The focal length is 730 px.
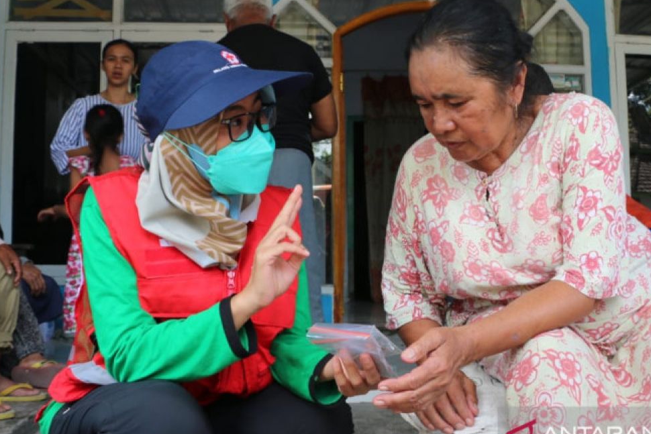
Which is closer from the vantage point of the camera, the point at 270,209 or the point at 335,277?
the point at 270,209

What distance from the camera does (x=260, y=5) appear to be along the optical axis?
347cm

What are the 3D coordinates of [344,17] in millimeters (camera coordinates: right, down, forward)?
(142, -1476, 5382)

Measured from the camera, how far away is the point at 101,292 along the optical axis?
1570 millimetres

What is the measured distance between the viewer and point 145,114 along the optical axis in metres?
1.69

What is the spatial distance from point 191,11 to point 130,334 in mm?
4149

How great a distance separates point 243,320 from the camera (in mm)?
1465

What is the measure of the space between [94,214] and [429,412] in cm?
86

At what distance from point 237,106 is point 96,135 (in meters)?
2.52

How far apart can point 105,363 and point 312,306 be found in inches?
71.6

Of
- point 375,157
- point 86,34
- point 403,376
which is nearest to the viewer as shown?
point 403,376

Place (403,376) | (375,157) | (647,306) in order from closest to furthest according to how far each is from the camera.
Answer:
1. (403,376)
2. (647,306)
3. (375,157)

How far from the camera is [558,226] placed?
1726mm

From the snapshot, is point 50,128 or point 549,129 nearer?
point 549,129

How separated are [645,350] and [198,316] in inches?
40.8

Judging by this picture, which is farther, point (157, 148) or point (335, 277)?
point (335, 277)

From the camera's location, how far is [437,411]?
1.65 meters

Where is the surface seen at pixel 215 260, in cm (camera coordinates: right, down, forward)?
(-24, 9, 161)

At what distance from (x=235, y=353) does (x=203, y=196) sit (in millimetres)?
398

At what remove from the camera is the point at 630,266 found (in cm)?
180

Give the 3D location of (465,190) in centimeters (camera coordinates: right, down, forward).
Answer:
(35, -7, 183)

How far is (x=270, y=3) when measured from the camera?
355 cm

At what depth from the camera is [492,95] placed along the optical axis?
5.51 feet
